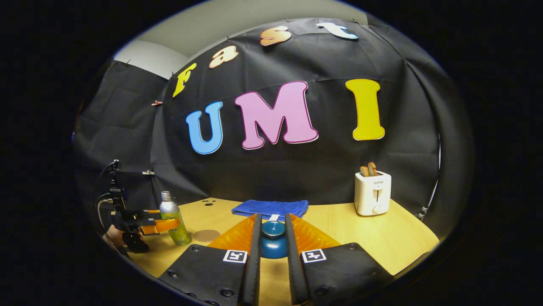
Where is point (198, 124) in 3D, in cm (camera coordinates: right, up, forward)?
(-53.3, 25.9, 84.4)

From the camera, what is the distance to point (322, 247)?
0.232 ft

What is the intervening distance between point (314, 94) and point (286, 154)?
1.206ft

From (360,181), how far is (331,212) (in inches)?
8.29

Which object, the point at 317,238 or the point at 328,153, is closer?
the point at 317,238

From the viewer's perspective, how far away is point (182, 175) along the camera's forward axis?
95.7cm

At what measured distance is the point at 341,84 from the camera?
50.7 cm

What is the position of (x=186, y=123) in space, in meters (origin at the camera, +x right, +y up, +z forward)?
(-0.683, 0.302, 0.894)

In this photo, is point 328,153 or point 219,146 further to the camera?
point 219,146

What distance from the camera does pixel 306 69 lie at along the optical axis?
22.56 inches

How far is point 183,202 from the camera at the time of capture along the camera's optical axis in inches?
37.90

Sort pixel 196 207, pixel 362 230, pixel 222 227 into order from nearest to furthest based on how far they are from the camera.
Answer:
pixel 362 230
pixel 222 227
pixel 196 207

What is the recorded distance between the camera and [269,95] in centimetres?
66.0

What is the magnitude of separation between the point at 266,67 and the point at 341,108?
517 millimetres

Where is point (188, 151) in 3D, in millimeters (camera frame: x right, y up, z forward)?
(-640, 46, 897)

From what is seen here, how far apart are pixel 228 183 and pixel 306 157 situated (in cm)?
50.6

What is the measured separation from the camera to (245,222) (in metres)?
0.117

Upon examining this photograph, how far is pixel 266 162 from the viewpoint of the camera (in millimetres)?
706

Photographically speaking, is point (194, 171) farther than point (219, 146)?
Yes

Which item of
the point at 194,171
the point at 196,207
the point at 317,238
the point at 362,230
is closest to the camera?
the point at 317,238

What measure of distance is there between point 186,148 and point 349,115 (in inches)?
43.10

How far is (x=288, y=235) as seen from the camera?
0.091 meters

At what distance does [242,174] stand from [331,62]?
87.4cm
